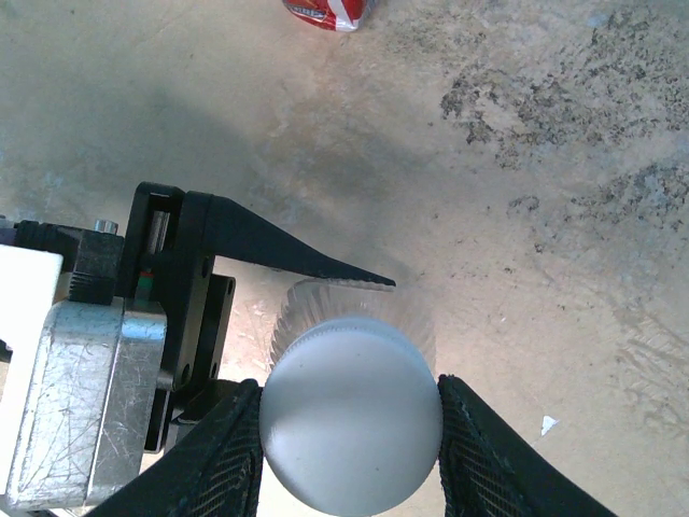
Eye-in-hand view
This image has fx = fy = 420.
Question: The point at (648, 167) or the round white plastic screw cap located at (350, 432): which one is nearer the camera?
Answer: the round white plastic screw cap located at (350, 432)

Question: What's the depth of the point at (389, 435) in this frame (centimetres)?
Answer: 8.9 cm

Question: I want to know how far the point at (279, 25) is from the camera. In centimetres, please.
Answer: 30.3 cm

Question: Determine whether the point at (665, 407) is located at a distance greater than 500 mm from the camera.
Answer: no

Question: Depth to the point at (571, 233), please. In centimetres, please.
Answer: 29.0 cm

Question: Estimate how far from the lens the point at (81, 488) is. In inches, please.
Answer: 3.3 in

